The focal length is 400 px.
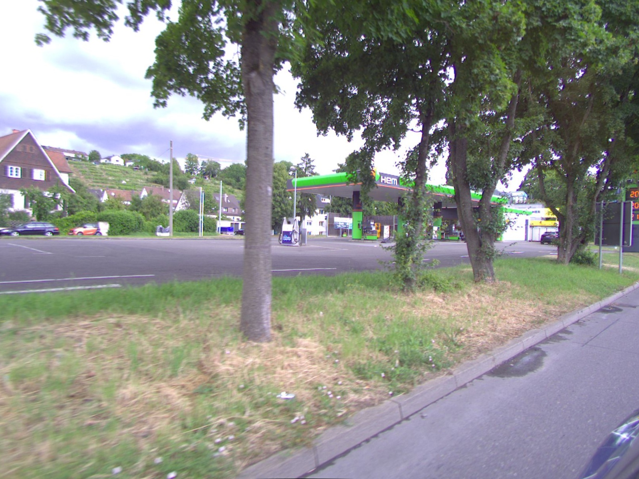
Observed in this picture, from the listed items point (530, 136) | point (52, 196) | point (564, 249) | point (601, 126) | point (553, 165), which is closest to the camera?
point (601, 126)

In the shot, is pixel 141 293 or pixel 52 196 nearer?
pixel 141 293

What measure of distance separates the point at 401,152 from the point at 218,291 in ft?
13.9

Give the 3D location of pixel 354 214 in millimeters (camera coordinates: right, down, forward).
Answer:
(3204, -2267, 36551)

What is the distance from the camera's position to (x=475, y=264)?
9.73 m

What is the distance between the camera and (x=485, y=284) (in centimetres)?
896

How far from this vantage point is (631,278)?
12.9m

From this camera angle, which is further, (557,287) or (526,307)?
(557,287)

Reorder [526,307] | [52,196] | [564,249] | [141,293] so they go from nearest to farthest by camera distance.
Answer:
[141,293] < [526,307] < [564,249] < [52,196]

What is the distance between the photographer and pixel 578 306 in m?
7.95

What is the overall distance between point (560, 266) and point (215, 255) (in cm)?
1148

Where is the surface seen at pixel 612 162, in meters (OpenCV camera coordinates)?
(10.96, -2.78, 15.20)

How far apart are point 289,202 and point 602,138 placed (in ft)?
190

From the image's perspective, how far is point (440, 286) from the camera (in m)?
8.05

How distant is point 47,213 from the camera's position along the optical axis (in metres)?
39.0

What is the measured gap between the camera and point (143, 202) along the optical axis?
2541 inches

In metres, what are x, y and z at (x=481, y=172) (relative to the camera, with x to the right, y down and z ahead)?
(3.87, -1.56, 9.63)

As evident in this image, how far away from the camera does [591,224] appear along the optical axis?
15.3 meters

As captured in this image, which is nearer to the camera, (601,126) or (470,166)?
(470,166)

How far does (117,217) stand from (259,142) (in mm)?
46706

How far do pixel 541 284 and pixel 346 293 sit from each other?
5.72 metres

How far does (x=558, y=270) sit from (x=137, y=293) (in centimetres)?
1147

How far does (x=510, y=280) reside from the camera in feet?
32.0
